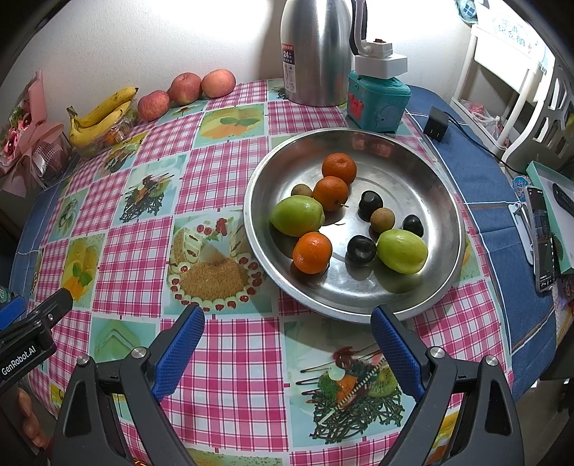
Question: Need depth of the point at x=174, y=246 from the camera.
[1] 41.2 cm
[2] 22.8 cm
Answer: 2

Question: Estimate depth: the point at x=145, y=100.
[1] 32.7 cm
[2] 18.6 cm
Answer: 1

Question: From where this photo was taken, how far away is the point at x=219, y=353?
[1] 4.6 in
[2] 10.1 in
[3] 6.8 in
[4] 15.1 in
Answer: 3

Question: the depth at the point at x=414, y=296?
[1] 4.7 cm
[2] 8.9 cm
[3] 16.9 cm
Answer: 3

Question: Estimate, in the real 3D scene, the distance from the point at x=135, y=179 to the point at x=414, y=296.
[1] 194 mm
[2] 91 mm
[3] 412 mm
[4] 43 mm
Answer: 3

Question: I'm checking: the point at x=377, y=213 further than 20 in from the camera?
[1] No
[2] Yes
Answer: 1

